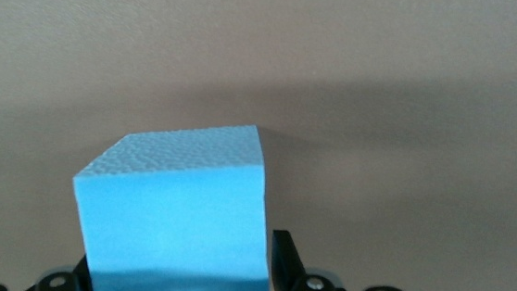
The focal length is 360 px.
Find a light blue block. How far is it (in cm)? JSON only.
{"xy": [170, 201], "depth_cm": 11.0}
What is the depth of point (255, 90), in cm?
15.9
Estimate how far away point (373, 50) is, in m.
0.154
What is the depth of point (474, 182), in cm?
16.2
